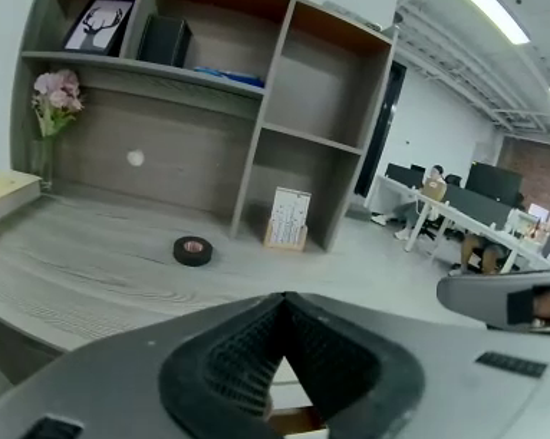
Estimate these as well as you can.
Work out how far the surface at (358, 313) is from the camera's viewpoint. 0.088 metres
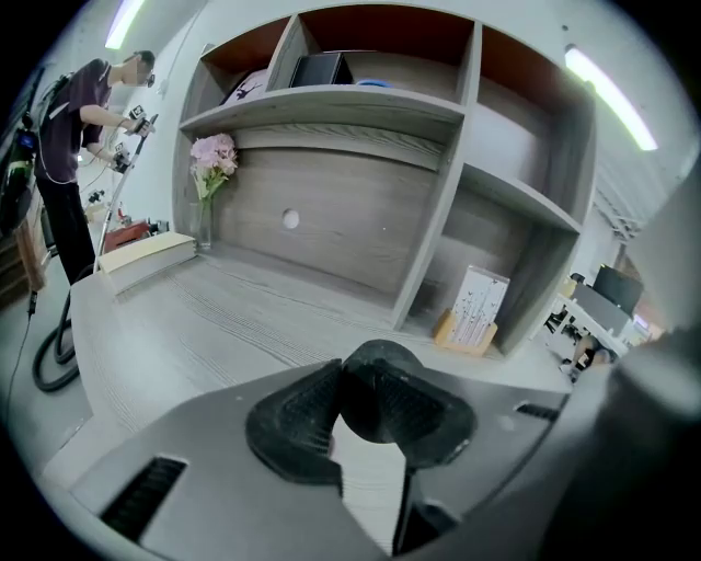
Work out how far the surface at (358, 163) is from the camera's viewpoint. 0.300 metres
